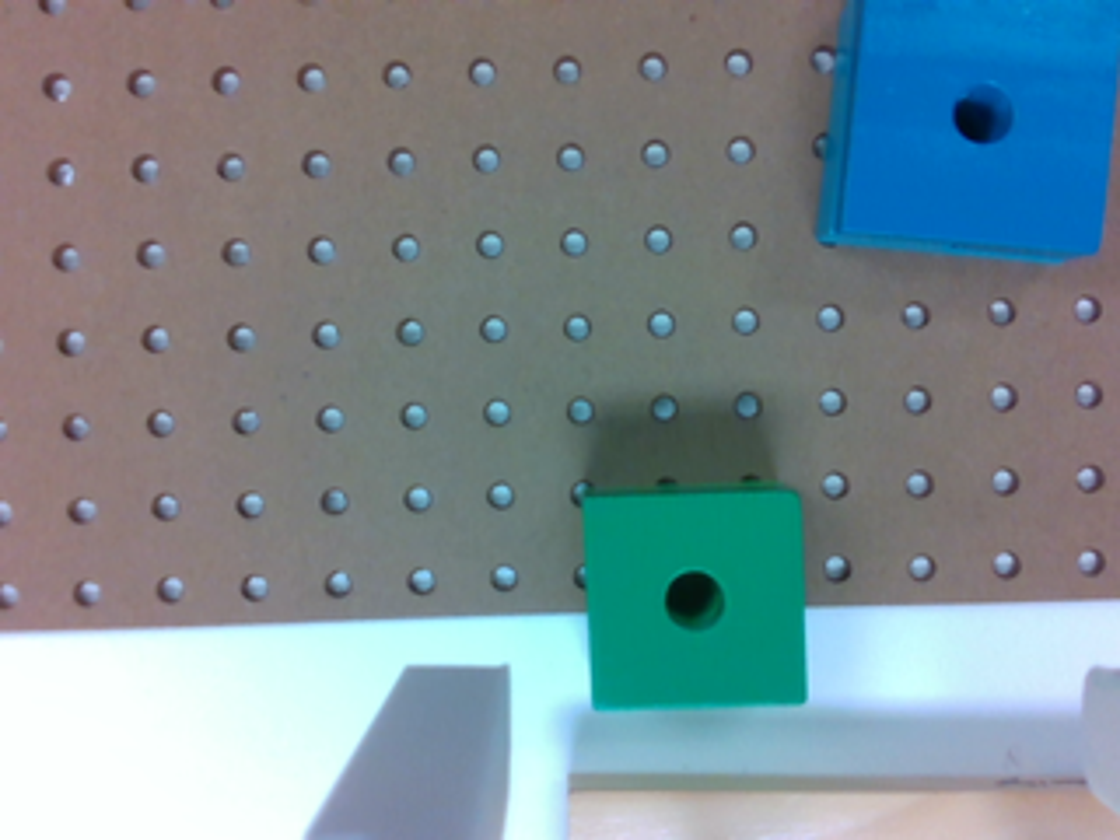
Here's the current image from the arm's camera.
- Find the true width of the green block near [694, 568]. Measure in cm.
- 5.7 centimetres.
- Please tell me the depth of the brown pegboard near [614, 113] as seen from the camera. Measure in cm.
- 31.2 centimetres.
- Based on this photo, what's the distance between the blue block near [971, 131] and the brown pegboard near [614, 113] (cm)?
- 9.9 centimetres.
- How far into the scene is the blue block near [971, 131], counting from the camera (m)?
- 0.300 metres.
